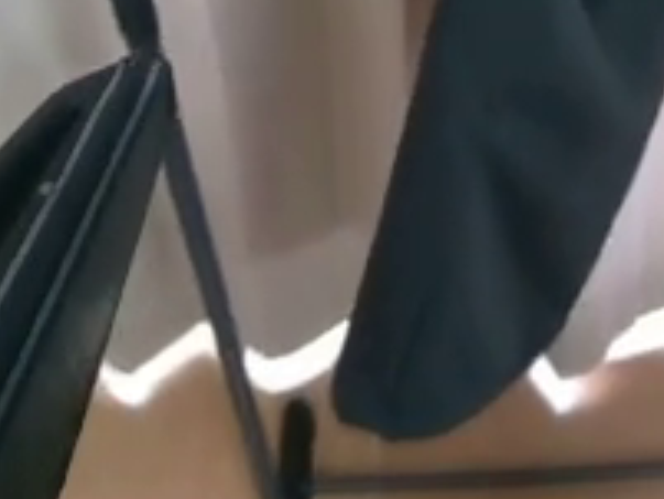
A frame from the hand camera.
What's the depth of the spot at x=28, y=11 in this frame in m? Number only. 1.07
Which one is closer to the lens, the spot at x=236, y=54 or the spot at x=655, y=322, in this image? spot at x=236, y=54
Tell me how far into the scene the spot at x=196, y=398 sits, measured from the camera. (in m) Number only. 1.47
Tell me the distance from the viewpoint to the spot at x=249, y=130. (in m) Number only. 1.15
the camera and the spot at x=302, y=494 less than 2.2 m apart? Yes.
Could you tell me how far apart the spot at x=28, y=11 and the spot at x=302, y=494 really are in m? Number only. 0.64
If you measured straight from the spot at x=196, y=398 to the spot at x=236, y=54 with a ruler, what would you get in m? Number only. 0.56
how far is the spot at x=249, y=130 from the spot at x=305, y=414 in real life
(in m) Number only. 0.44
